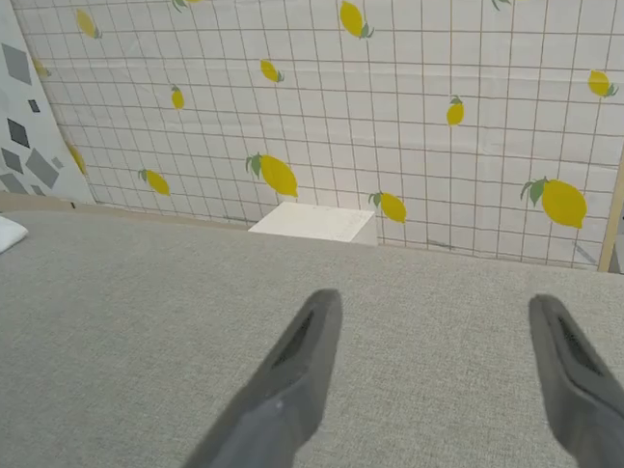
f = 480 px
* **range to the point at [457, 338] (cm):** 29.8
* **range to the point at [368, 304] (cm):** 34.5
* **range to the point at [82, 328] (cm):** 37.4
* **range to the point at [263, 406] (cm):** 8.2
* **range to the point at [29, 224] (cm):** 59.5
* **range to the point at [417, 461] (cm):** 22.4
